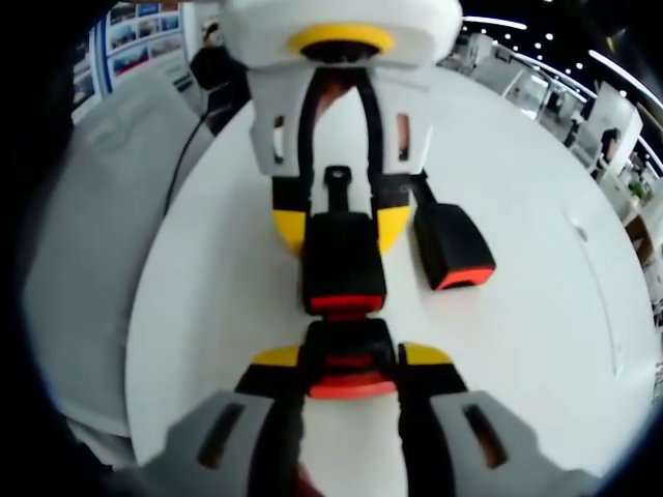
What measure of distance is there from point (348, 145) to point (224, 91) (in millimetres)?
1545

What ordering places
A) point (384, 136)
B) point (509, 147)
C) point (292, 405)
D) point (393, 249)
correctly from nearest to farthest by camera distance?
point (292, 405)
point (384, 136)
point (393, 249)
point (509, 147)

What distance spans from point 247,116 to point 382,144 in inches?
14.87

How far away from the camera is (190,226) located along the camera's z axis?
18.8 centimetres

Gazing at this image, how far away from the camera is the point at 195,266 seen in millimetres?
163

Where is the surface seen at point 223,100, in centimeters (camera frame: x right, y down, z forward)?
(-86.6, -110.4, 115.5)

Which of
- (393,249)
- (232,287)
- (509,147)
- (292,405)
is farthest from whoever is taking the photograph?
(509,147)

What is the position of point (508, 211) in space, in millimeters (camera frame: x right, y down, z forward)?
(208, -49, 212)

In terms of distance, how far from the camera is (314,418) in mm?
106

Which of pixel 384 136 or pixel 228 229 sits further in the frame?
pixel 228 229

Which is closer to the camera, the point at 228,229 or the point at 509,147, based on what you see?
the point at 228,229

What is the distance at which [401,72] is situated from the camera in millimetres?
75

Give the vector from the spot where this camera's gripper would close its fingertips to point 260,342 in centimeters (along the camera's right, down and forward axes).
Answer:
(-5.9, 0.0, 0.8)

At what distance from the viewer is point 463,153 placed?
0.28 meters

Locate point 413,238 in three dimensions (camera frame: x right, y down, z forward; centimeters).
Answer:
(6.3, -1.1, 18.2)

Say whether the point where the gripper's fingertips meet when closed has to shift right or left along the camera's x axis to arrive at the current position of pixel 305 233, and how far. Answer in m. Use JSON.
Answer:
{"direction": "left", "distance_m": 0.028}

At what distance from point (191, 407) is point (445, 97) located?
0.80m

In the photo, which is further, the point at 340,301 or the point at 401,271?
the point at 401,271

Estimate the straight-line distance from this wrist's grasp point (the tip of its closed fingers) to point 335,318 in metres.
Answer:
0.02

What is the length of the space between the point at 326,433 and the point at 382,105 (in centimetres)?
18.8

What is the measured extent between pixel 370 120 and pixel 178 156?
0.920 ft

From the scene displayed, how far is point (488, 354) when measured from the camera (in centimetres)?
12.6

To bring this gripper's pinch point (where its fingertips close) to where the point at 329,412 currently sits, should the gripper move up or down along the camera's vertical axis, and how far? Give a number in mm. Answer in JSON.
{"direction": "down", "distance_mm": 39}

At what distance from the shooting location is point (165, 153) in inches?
7.86

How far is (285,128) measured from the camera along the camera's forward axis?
0.10 meters

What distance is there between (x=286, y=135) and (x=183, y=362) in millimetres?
171

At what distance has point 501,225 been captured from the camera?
199mm
